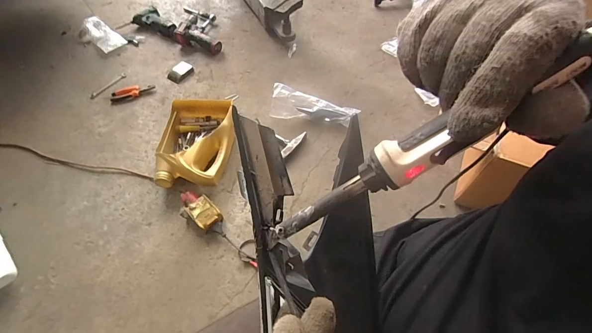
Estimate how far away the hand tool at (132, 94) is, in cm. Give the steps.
Edge pixels: (110, 97), (155, 87)
Real size parallel to the image plane ≈ 16.9 cm
Size in the image = √((155 − 110)² + (97 − 87)²) = 46 px
Focal length ≈ 310 px
Depth = focal length × real size / size in the image = 310 × 16.9 / 46 = 113.9 cm
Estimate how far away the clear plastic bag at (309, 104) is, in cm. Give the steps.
Edge pixels: (274, 84), (359, 113)
Real size parallel to the image plane ≈ 30.0 cm
Size in the image = √((359 − 274)² + (113 − 84)²) = 90 px
Depth = focal length × real size / size in the image = 310 × 30.0 / 90 = 103.3 cm
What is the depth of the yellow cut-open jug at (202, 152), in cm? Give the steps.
Edge pixels: (195, 99), (195, 184)
Real size parallel to the image plane ≈ 26.1 cm
Size in the image = 184 − 99 = 85 px
Depth = focal length × real size / size in the image = 310 × 26.1 / 85 = 95.2 cm
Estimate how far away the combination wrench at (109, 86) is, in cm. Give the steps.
Edge pixels: (89, 98), (126, 74)
Real size parallel to the image plane ≈ 16.4 cm
Size in the image = √((126 − 89)² + (98 − 74)²) = 44 px
Depth = focal length × real size / size in the image = 310 × 16.4 / 44 = 115.5 cm
